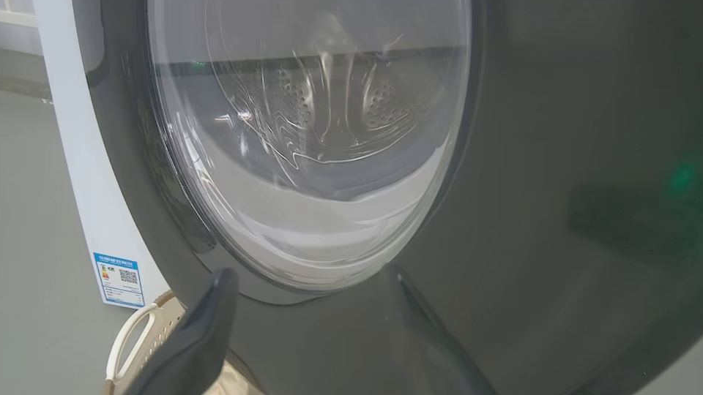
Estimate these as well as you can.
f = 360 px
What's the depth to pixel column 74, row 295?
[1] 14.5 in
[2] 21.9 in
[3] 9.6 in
[2] 21.9 in
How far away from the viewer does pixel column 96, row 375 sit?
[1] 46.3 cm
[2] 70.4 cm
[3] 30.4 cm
[1] 46.3 cm
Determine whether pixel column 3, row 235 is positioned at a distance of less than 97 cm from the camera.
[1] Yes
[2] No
[1] Yes
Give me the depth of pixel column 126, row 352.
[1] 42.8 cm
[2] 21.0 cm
[1] 42.8 cm
